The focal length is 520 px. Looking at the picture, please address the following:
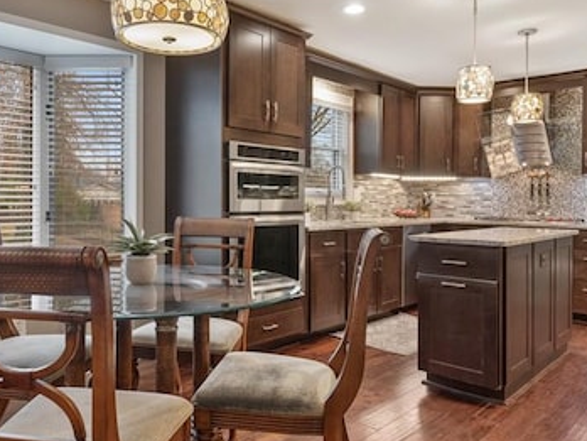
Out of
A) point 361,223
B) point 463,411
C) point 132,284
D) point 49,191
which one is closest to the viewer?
point 132,284

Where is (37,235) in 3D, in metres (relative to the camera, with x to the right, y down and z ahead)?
(-1.71, 0.10, 3.42)

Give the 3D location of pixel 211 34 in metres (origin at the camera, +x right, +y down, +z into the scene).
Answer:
(-0.33, -0.73, 2.04)

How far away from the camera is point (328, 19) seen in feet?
12.5

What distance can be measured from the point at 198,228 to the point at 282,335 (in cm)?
144

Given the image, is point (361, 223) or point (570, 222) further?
point (570, 222)

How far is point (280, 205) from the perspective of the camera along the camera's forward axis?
12.6 feet

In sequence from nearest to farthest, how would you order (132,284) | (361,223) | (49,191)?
(132,284) → (49,191) → (361,223)

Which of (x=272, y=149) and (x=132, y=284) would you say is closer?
(x=132, y=284)

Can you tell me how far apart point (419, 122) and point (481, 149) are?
77 cm

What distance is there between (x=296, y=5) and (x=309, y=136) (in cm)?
134

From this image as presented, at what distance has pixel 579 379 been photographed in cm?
339

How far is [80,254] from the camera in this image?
105cm

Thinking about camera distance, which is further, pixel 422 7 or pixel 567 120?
pixel 567 120

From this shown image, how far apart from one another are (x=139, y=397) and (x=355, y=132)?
4374 mm

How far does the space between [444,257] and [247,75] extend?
1777 millimetres

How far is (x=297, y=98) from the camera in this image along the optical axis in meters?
4.05

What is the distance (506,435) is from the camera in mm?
2564

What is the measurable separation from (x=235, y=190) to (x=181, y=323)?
124 centimetres

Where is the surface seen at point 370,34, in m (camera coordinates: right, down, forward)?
(0.61, -1.49, 4.16)

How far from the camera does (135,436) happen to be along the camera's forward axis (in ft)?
4.41

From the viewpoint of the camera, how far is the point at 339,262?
4.38m

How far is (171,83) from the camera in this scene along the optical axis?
3656mm
